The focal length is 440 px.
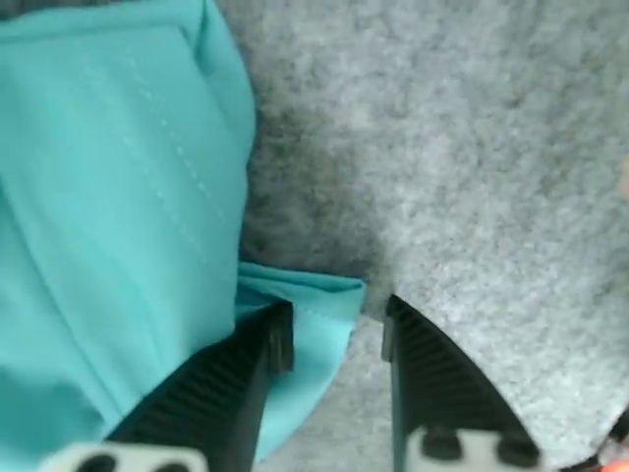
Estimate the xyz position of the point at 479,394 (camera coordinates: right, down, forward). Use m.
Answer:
(0.033, 0.031, 0.088)

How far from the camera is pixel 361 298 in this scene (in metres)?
0.116

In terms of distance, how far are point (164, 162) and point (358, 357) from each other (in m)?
0.084

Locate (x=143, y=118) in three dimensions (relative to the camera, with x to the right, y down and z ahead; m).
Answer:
(-0.030, -0.021, 0.080)

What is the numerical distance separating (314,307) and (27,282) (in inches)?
2.61

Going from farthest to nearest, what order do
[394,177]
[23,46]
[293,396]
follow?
1. [293,396]
2. [394,177]
3. [23,46]

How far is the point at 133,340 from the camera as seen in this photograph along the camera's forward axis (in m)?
0.107

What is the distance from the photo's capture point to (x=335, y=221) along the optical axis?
0.108 meters

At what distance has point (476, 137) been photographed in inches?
3.90

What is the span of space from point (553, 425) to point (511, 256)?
0.091 m

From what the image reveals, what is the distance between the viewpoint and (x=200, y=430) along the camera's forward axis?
82 millimetres

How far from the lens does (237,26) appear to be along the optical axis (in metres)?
0.082

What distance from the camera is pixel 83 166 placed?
8.4 cm

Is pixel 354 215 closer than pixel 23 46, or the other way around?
pixel 23 46

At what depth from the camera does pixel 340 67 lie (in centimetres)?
8.8

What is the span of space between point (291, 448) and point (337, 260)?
84mm

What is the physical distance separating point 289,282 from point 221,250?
1.03 inches

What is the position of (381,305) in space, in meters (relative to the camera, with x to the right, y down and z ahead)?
(0.020, 0.019, 0.125)

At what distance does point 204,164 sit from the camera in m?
0.085

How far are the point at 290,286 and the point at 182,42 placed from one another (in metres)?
0.062

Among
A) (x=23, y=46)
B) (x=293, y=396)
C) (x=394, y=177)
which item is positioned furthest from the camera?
(x=293, y=396)

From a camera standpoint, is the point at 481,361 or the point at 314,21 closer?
the point at 314,21

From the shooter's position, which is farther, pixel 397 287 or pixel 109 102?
pixel 397 287
